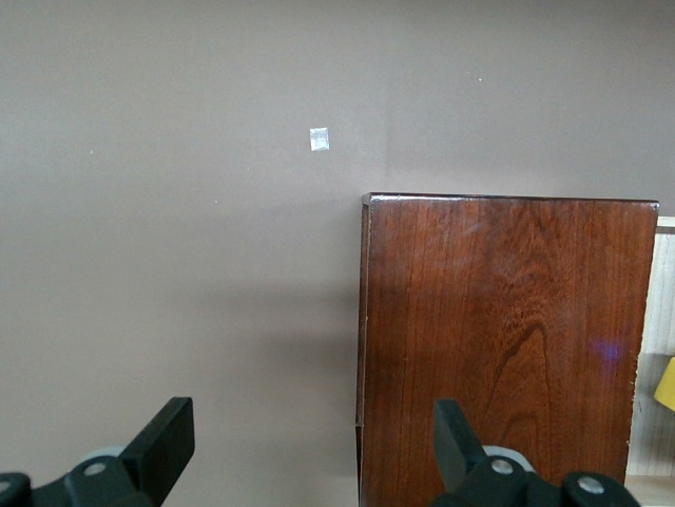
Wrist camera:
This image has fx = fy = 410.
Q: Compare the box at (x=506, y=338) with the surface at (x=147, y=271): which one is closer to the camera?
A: the box at (x=506, y=338)
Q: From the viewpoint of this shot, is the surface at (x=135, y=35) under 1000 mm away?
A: yes
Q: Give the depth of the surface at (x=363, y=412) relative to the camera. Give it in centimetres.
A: 38.3 cm
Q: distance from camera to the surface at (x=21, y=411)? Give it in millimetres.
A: 591 mm
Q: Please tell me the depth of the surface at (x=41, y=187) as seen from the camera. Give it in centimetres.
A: 55.2 cm
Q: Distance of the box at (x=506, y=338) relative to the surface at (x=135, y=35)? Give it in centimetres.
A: 57.6 cm
